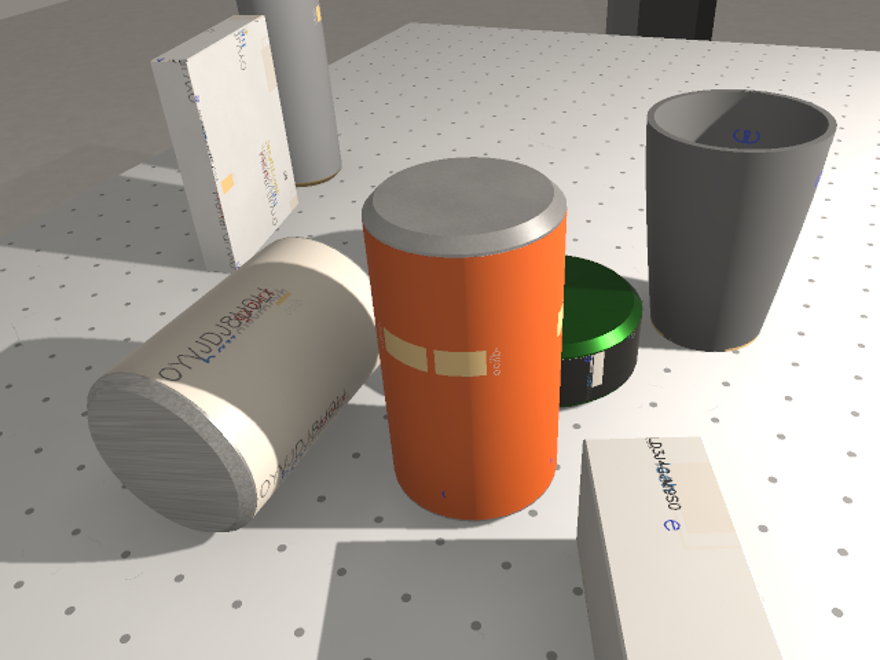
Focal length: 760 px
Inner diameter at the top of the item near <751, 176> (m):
0.070 m
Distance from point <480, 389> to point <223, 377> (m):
0.088 m
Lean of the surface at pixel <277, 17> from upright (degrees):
0°
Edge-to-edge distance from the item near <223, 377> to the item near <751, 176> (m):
0.127 m
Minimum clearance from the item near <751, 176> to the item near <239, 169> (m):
0.226 m
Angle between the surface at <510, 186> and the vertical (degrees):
90°
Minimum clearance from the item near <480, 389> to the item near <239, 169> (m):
0.180 m
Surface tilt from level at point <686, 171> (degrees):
86°
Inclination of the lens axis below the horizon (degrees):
35°
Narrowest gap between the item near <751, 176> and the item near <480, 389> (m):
0.082 m
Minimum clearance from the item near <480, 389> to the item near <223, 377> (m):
0.019 m
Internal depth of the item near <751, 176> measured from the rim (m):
0.101 m
